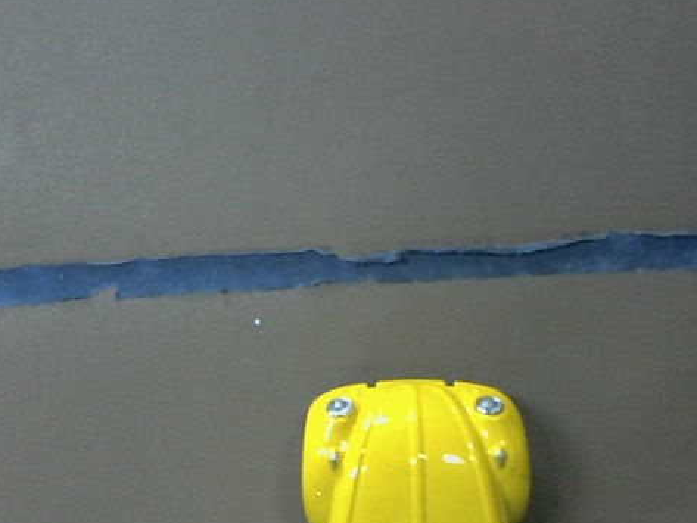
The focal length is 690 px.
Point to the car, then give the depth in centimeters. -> <417, 492>, 12.2 centimetres
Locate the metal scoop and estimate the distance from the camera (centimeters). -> No metal scoop in view.
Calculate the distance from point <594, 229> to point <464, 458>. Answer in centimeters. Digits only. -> 6.6
